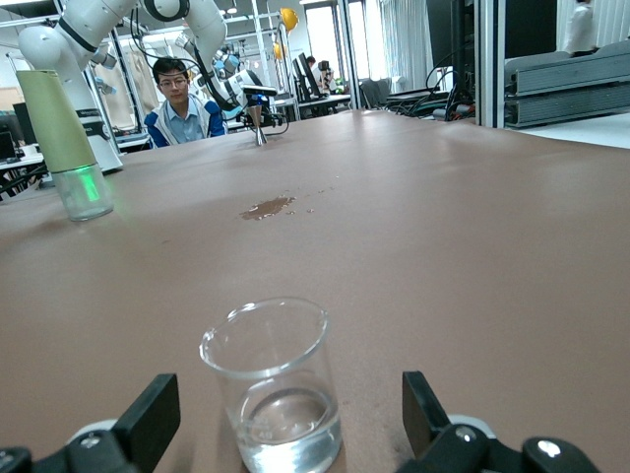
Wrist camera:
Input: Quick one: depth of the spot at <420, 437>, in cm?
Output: 12.5 cm
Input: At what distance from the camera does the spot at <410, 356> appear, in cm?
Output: 20.6 cm
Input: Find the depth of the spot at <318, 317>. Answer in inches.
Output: 7.7 in
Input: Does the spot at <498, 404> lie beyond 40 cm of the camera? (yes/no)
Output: no
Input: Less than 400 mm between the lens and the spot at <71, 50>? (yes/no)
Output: no
